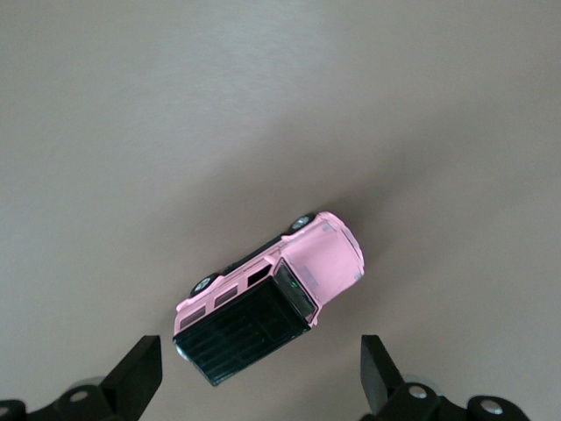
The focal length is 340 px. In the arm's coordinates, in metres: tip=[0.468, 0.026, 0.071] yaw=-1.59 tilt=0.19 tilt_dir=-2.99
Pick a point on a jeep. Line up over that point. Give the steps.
Jeep: pixel (268, 296)
Where the gripper would land: (263, 308)
Error right in the image ~ 0.003 m
Error up in the image ~ 0.007 m
Image right, in the arm's axes = (cos(yaw), sin(yaw)) = (cos(-1.59), sin(-1.59)) = (-0.019, -1.000)
Image up, in the arm's axes = (-sin(yaw), cos(yaw)) = (1.000, -0.019)
Move = error right * image right + error up * image up = 0.003 * (-0.019, -1.000) + 0.007 * (1.000, -0.019) = (0.007, -0.003) m
Goal = tip + move = (0.468, 0.026) + (0.007, -0.003) = (0.475, 0.023) m
Length of the move = sqrt(0.007**2 + (-0.003)**2) = 0.008 m
Already lined up (within 0.02 m)? 0.008 < 0.02, so yes
